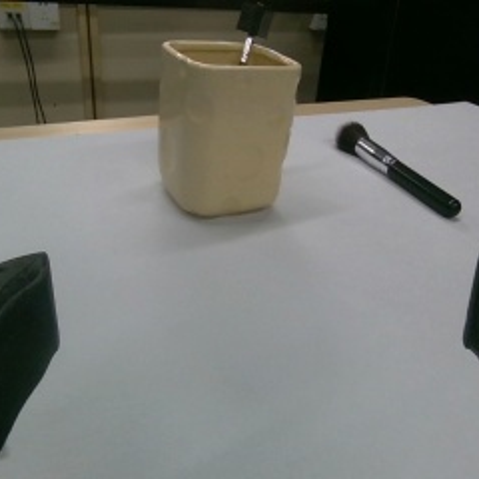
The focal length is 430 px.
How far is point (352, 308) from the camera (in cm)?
25.3
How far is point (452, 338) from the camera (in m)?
0.240
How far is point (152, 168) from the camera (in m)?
0.383
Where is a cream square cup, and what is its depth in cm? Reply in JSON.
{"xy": [228, 102], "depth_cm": 26.9}
